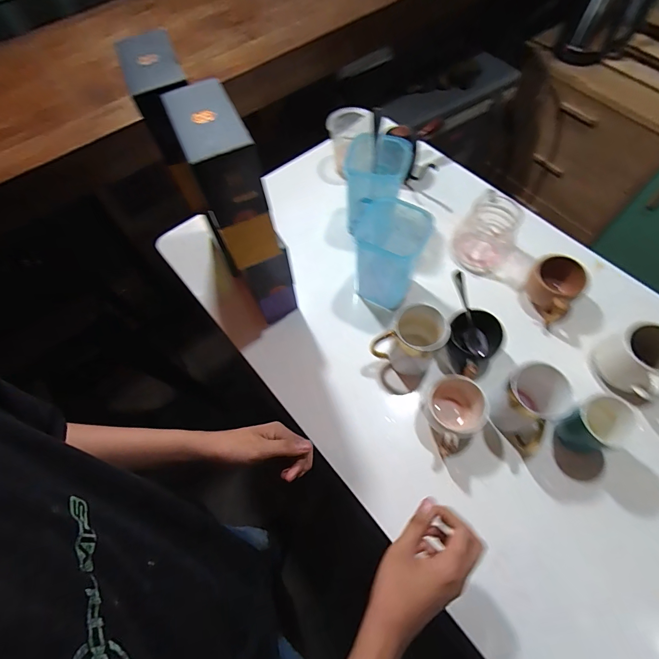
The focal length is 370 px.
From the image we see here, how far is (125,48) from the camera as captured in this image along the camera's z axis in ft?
1.317

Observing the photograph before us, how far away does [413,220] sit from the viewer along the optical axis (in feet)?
1.776

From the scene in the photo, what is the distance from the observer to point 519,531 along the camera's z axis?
18.40 inches

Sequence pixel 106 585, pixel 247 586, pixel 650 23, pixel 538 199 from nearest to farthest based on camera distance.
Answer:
1. pixel 106 585
2. pixel 247 586
3. pixel 650 23
4. pixel 538 199

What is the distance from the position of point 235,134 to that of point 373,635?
1.534 feet

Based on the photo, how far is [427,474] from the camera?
0.495m

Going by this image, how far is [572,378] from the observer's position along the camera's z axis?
0.551m

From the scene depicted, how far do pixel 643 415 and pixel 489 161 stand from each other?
106.2 cm

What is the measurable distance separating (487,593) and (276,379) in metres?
0.384

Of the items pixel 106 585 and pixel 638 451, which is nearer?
pixel 106 585

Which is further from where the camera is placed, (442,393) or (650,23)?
(650,23)

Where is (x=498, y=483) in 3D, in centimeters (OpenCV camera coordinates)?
(22.7, 20.7, 49.2)

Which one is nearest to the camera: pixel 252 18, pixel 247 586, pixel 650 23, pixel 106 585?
pixel 106 585

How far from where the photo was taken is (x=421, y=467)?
0.501m

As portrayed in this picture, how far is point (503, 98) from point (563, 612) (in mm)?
1226

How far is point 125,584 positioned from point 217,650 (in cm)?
13.2

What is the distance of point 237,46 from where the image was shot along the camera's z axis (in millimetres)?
688

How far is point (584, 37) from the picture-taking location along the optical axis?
3.570 ft

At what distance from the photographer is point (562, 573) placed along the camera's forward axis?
0.448m

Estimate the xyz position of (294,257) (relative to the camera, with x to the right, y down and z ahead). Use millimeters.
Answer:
(-69, -139, 712)

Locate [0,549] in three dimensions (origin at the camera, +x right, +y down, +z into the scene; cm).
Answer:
(-18.4, 12.3, 20.5)

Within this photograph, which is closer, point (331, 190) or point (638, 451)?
point (638, 451)

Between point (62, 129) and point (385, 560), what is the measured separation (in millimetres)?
796
